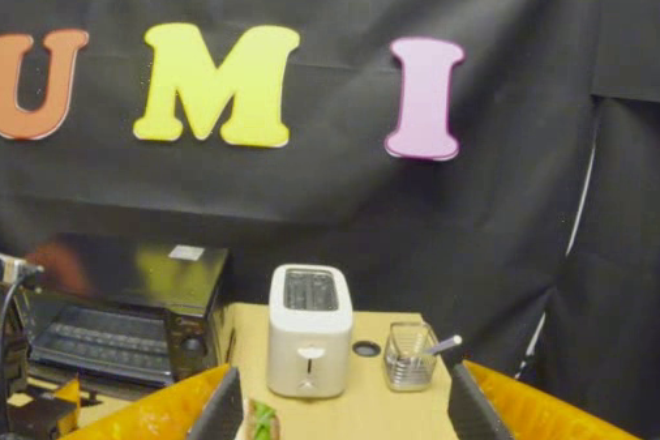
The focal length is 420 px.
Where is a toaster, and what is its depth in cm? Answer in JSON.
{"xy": [308, 329], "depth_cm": 56.3}
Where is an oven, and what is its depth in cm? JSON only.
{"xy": [132, 306], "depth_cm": 49.0}
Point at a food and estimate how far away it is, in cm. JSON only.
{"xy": [255, 436], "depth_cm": 41.7}
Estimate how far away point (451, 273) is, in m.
1.009
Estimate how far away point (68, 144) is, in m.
0.876
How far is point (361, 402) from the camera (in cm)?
60.6
